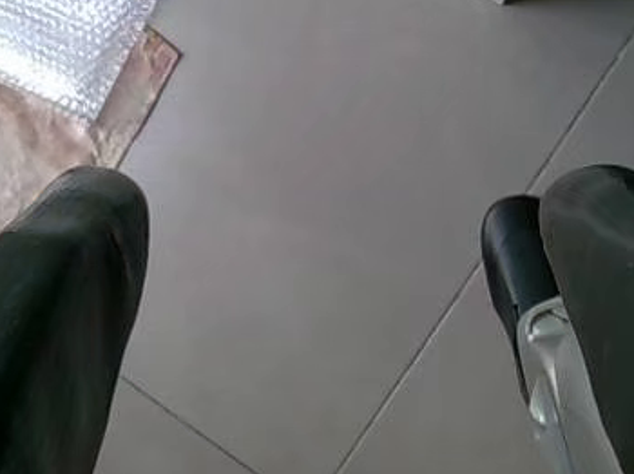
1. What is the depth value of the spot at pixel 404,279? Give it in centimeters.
66.6
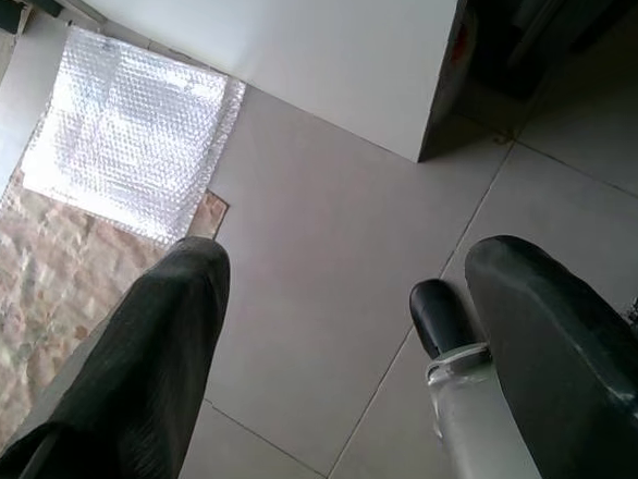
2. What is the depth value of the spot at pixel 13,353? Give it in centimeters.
78.9
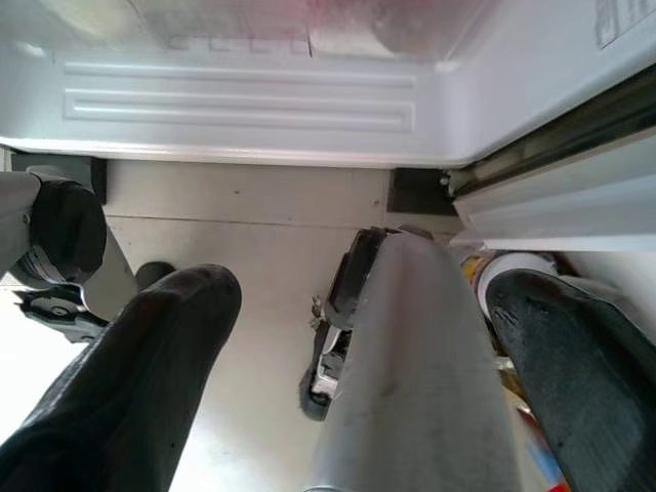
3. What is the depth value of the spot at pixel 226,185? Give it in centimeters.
57.6
